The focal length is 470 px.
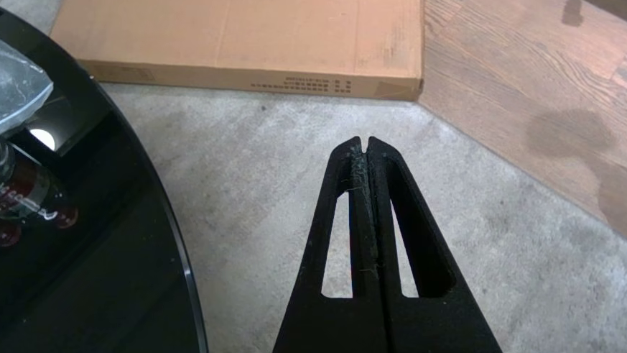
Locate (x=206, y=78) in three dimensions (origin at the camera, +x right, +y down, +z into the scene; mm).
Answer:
(-201, -182, 884)

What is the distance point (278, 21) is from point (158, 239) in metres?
0.658

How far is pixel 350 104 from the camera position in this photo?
89.3 cm

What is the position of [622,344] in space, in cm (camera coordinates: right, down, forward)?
(46.2, 25.1, 68.9)

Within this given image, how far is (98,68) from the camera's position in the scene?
882 millimetres

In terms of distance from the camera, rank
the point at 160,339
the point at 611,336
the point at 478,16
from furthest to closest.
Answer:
the point at 478,16, the point at 611,336, the point at 160,339

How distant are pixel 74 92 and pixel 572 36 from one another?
933 millimetres

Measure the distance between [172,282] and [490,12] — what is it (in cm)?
91.4

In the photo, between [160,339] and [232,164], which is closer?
[160,339]

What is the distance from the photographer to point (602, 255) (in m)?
0.746

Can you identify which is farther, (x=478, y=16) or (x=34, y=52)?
(x=478, y=16)

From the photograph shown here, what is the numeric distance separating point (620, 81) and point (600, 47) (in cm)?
8.5

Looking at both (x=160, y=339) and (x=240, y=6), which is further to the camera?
(x=240, y=6)

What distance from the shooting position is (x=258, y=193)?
0.826 meters

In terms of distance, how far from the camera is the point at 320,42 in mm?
865

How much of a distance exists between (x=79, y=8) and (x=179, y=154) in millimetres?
351

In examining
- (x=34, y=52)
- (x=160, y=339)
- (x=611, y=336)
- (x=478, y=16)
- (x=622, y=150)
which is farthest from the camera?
(x=478, y=16)

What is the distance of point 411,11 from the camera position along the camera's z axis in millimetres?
894

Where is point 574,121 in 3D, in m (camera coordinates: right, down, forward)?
(0.482, -0.101, 0.860)

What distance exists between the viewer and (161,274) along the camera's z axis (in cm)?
31.0

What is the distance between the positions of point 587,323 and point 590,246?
12.5cm

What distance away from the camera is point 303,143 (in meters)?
0.861

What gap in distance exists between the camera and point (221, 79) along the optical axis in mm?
879
